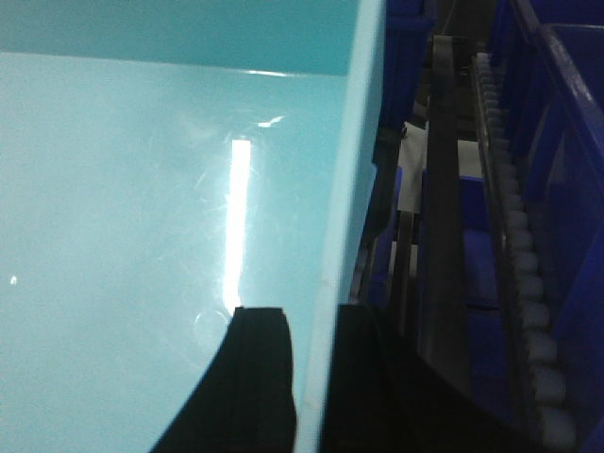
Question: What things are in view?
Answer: A glossy light-blue panel or bin, dark gripper fingers, a row of pale rollers on a dark rail, and dark blue surfaces.

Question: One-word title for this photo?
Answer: Gripper

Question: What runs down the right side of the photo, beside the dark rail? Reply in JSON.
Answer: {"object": "row of white rollers"}

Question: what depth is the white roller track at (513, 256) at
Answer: 497 millimetres

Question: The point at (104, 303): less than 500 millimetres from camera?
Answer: yep

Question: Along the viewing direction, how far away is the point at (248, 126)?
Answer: 213 millimetres

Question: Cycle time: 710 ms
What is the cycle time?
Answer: 710 ms

